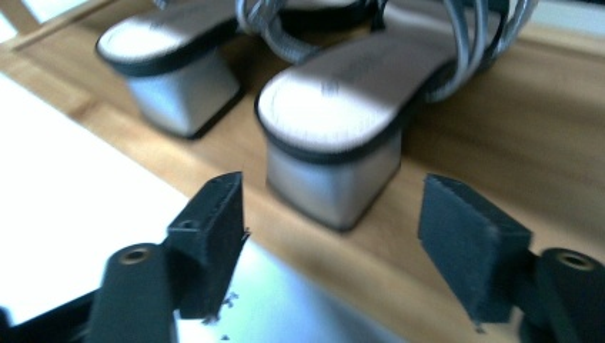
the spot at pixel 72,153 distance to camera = 19.2 cm
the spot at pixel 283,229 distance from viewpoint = 14.2 cm
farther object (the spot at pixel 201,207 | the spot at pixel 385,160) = The spot at pixel 385,160
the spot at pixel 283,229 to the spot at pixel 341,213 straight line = 2.8 cm
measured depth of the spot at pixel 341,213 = 13.5 cm
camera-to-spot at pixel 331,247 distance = 13.5 cm
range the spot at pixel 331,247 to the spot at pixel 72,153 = 17.2 cm
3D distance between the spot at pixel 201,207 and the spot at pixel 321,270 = 7.2 cm
